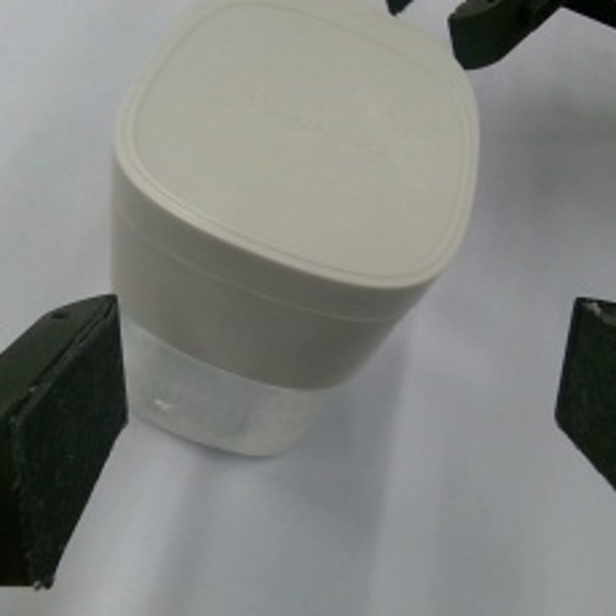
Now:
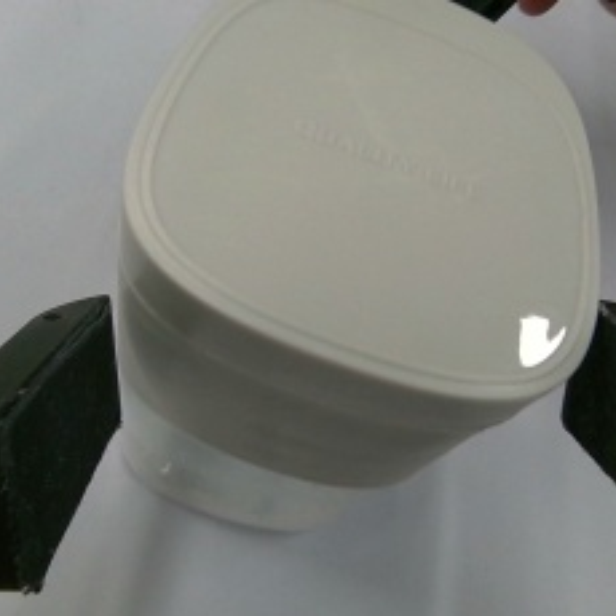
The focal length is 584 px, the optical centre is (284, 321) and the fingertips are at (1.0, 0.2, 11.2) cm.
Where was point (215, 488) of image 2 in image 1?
[198, 406]
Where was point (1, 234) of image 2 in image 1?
[17, 207]
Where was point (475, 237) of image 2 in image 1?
[377, 178]
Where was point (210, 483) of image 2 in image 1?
[193, 401]
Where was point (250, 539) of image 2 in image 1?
[229, 466]
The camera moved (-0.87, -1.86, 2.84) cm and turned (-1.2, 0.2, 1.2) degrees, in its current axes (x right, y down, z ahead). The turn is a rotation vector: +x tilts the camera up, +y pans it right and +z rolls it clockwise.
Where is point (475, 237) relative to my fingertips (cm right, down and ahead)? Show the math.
Match in image 1: (377, 178)
Lens distortion: small
Corrected for the turn = (377, 178) rotated by (1.2, -0.2, -1.2) degrees = (372, 163)
Shift in x = 372 − 475 = -103 px
Pixels from centre = 372 − 284 = 88 px
Depth = (focal length × move right − pixels from centre × move ahead) ÷ shift = (584 × (-0.87) − 88 × 2.84) ÷ (-103) = (-508.08 − 249.92) ÷ (-103) = -758 ÷ (-103) = 7.4 cm
Right of the camera = (x − centre x) × depth ÷ focal length = (475 − 284) × 7.4 ÷ 584 = 2.4 cm
Down from the camera = (y − centre y) × depth ÷ focal length = (237 − 321) × 7.4 ÷ 584 = -1.1 cm
Offset = (right, down, depth) − fingertips = (2.4, -1.1, 7.4) − (1.0, 0.2, 11.2) = (1.4, -1.3, -3.8) cm
Between the fingers? no
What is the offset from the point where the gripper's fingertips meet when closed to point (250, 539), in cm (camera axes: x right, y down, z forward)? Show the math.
Match in image 1: (229, 466)
Lens distortion: small
Corrected for the turn = (229, 466) rotated by (1.2, -0.2, -1.2) degrees = (230, 454)
Shift in y = 454 − 539 = -85 px
Pixels from centre = 454 − 321 = 133 px
Depth = (focal length × move down − pixels from centre × move ahead) ÷ shift = (584 × (-1.86) − 133 × 2.84) ÷ (-85) = (-1086.24 − 377.72) ÷ (-85) = -1463.96 ÷ (-85) = 17.2 cm
Right of the camera = (x − centre x) × depth ÷ focal length = (250 − 284) × 17.2 ÷ 584 = -1.0 cm
Down from the camera = (y − centre y) × depth ÷ focal length = (539 − 321) × 17.2 ÷ 584 = 6.4 cm
Offset = (right, down, depth) − fingertips = (-1.0, 6.4, 17.2) − (1.0, 0.2, 11.2) = (-2.0, 6.2, 6.0) cm
Between the fingers? no
